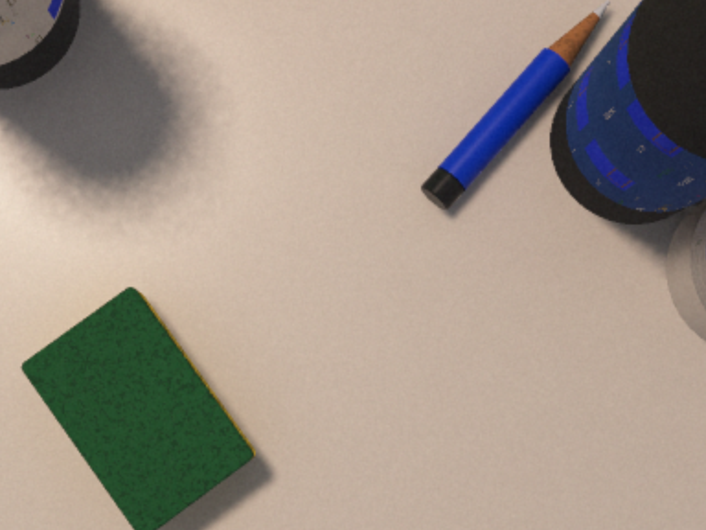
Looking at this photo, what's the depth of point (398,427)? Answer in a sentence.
Its depth is about 61.8 cm.
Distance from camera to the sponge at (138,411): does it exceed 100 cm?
no
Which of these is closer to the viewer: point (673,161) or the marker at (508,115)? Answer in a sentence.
The closer one is point (673,161).
